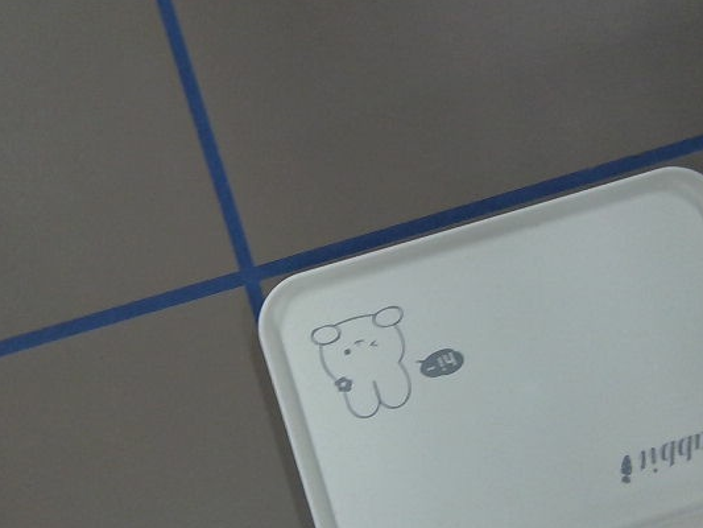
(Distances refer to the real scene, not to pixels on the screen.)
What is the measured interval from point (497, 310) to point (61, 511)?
0.990ft

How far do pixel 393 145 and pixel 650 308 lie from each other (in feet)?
0.644

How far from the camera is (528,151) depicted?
0.401 metres

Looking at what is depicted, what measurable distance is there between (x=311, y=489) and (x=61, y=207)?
0.789ft

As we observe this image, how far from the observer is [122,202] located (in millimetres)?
404

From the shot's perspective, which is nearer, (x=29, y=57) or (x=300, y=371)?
(x=300, y=371)

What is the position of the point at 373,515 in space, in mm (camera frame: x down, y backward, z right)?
(157, -377, 14)

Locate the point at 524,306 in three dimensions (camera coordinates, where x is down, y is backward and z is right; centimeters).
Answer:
(2.7, -38.8, 11.1)

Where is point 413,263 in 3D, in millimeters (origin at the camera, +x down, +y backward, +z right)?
(0, -392, 40)

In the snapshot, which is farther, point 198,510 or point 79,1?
point 79,1

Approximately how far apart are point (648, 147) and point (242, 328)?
29.2cm

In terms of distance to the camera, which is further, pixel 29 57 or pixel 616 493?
pixel 29 57

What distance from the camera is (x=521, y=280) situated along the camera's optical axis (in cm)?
38.9

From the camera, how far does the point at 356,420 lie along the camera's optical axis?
384 mm

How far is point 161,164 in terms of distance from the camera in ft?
1.333

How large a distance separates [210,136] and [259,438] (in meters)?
0.198

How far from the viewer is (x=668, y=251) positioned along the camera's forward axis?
1.271 ft

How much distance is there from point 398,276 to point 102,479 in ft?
0.741

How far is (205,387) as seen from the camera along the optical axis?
1.283ft

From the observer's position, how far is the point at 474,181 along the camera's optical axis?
400 mm

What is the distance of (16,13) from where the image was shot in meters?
0.419
